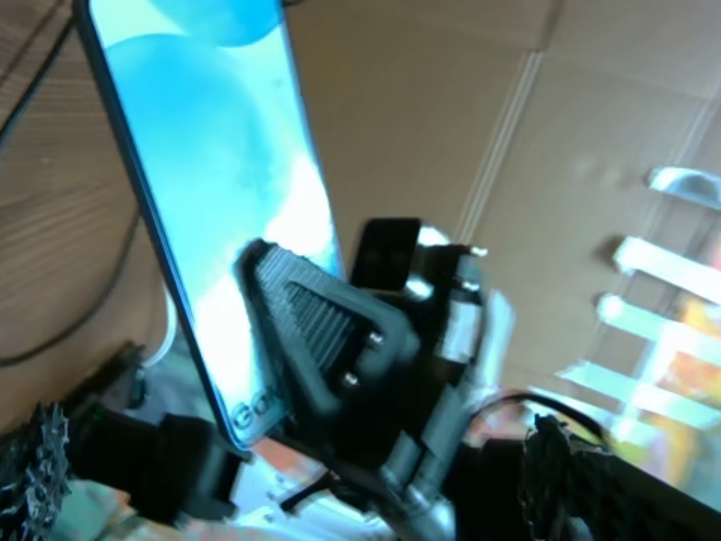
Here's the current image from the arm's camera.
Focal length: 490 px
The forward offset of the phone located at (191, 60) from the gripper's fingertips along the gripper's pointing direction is 0.095 meters.
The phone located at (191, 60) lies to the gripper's left.
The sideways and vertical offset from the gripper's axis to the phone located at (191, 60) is 0.034 meters left and 0.064 meters up.
